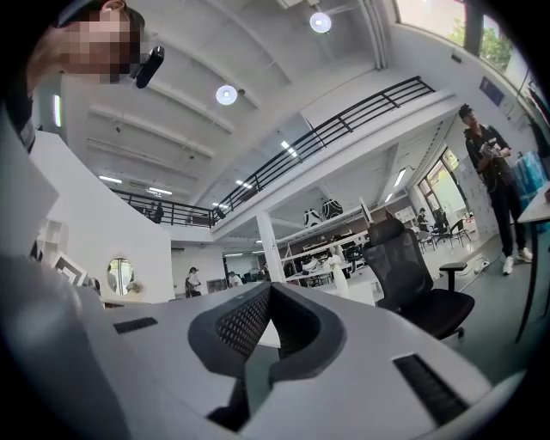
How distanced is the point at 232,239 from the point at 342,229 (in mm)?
5288

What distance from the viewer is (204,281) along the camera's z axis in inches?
177.27

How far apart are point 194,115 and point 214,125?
2.863ft

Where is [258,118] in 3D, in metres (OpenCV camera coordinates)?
(-0.561, -3.518, 3.875)

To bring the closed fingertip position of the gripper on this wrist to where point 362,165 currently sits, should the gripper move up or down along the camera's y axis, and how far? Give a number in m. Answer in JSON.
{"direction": "up", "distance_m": 1.251}

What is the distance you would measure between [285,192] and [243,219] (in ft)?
4.65

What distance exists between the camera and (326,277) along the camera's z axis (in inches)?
162.76

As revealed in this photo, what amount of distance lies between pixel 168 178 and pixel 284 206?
6472mm

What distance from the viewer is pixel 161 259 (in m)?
1.76

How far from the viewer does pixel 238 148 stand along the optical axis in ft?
14.39

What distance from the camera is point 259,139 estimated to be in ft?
12.68

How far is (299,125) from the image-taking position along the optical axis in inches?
178.72

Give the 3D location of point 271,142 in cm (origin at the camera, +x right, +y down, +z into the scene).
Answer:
(-13.6, -333.3, 520.1)

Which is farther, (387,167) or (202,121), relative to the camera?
(202,121)

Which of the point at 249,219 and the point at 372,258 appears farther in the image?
the point at 249,219

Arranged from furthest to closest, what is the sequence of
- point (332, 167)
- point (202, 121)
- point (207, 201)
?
point (207, 201), point (202, 121), point (332, 167)

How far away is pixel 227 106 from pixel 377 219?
25.615 ft

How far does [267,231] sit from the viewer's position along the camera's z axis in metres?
2.90

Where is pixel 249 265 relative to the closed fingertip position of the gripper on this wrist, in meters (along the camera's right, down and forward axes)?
(-1.167, 2.224, 5.825)

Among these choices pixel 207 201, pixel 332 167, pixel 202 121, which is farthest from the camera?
pixel 207 201

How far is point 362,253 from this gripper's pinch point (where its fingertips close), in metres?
1.13

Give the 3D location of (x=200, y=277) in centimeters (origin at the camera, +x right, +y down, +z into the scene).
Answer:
(-291.4, 233.3, 448.8)

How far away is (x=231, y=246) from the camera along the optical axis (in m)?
5.66

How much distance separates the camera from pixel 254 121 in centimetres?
396.3

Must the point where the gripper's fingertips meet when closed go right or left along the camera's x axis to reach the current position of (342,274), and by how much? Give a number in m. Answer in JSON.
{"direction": "right", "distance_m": 0.458}

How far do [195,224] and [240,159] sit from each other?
2992mm

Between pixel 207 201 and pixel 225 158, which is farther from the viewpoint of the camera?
pixel 207 201
